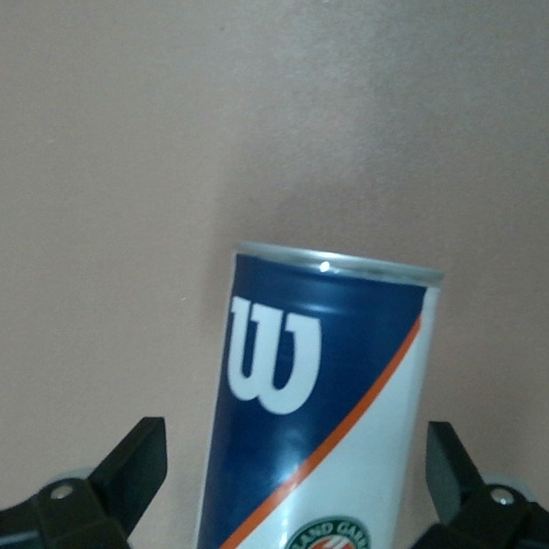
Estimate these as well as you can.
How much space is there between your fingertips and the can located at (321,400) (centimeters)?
4.7 cm
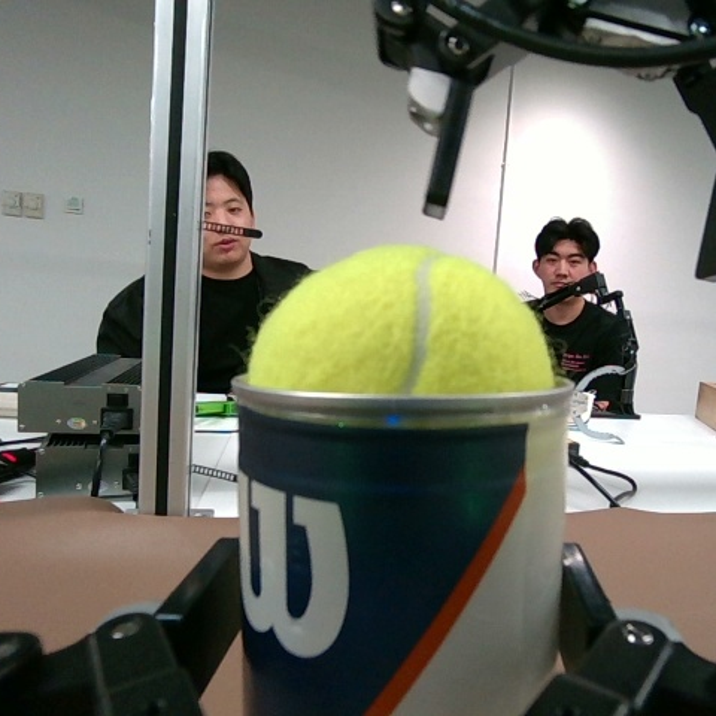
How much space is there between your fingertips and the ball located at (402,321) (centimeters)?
9.3 cm
